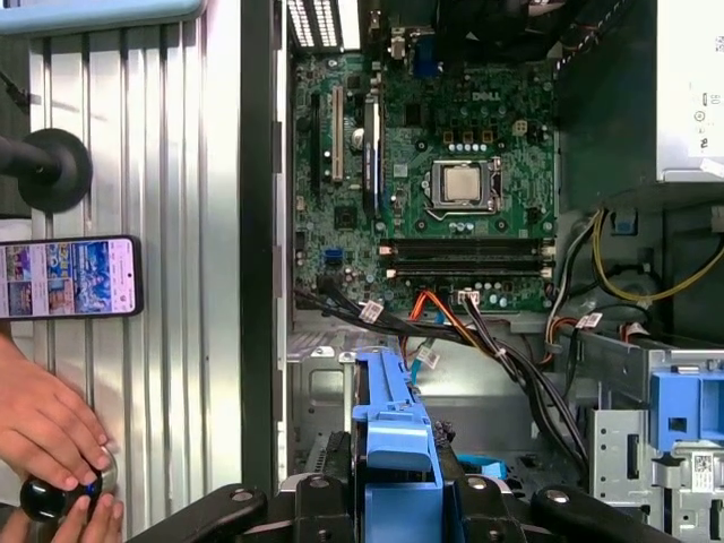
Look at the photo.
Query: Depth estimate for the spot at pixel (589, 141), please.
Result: Roughly 366 millimeters
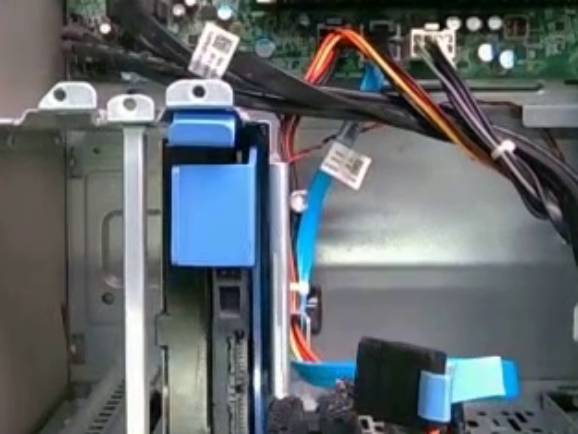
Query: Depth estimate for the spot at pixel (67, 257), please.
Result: Roughly 340 millimeters
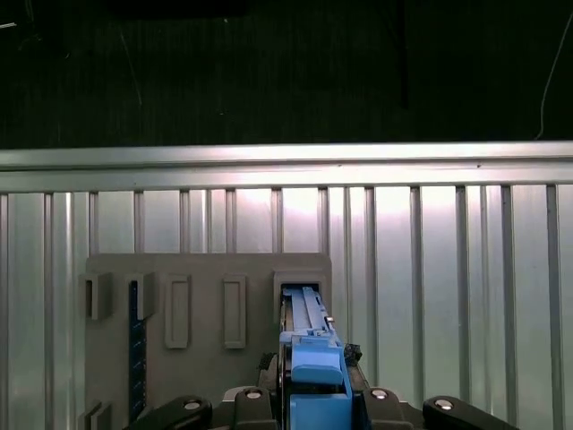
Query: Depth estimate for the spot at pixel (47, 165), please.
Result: Roughly 303 millimeters
